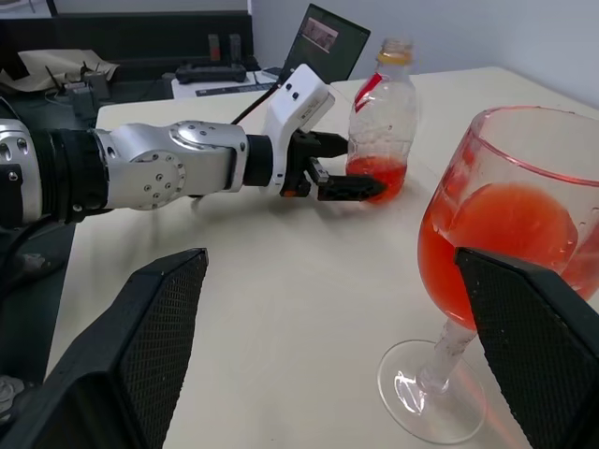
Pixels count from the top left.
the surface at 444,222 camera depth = 0.16 meters
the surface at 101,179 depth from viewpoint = 0.28 meters
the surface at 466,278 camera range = 0.10 meters
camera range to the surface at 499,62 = 0.77 meters
